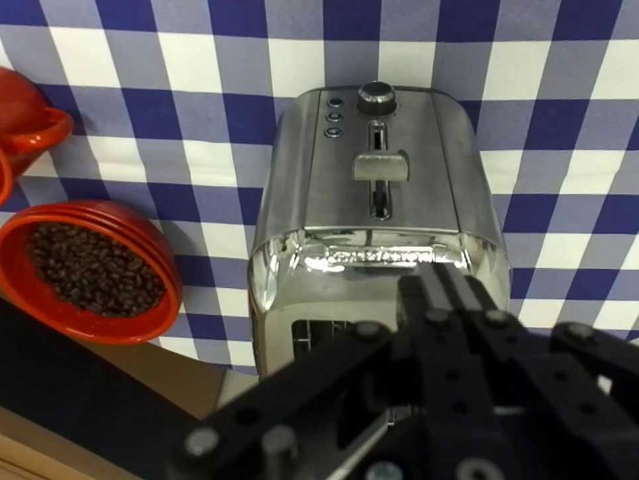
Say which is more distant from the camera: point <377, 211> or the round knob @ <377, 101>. The farther one is the round knob @ <377, 101>.
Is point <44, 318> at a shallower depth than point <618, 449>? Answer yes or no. No
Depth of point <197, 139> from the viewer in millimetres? Approximately 417 mm.
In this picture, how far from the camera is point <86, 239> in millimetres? The depth is 453 mm.
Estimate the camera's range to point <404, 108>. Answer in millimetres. Close to 327 mm.
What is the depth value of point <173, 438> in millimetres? 947 mm.
